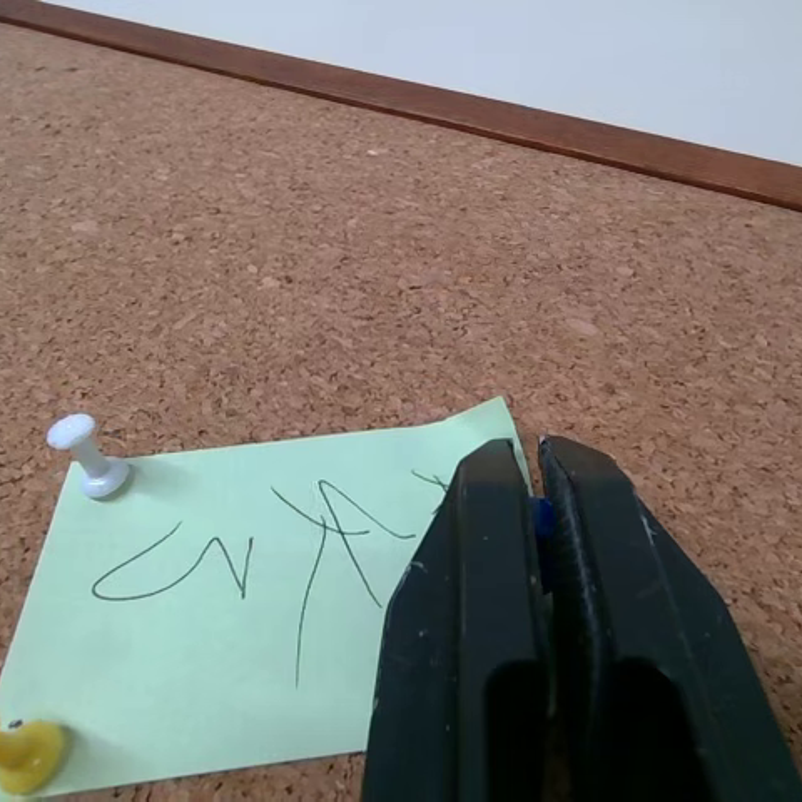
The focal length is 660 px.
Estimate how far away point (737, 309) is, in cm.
13.5
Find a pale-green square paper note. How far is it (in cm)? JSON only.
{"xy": [254, 627], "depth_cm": 9.2}
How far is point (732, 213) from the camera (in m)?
0.159
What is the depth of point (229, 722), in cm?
8.4
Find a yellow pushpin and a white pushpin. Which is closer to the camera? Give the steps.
Yellow pushpin: at (0, 746), depth: about 7.2 cm
White pushpin: at (91, 460), depth: about 10.1 cm
Comparison: 7.2 < 10.1
Closer: yellow pushpin
